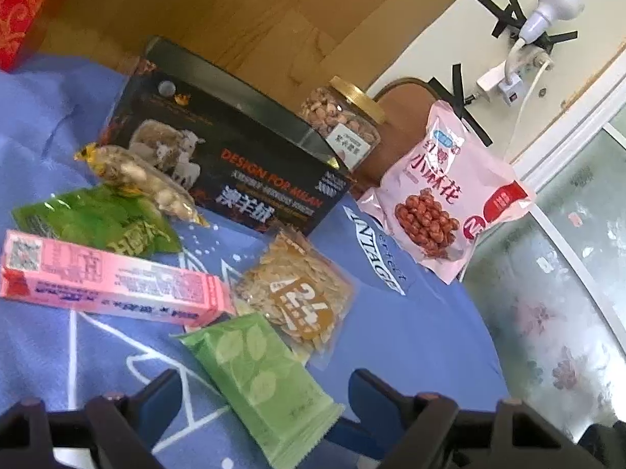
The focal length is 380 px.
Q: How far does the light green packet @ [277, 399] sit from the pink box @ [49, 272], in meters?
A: Approximately 0.120 meters.
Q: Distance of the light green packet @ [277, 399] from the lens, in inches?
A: Approximately 7.1 inches.
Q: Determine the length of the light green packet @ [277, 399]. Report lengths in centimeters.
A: Approximately 7.8 centimeters.
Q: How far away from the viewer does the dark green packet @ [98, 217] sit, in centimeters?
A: Approximately 19.6 centimeters.
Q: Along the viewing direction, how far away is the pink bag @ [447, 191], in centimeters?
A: Approximately 53.0 centimeters.
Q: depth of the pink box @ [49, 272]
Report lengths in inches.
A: Approximately 5.5 inches.
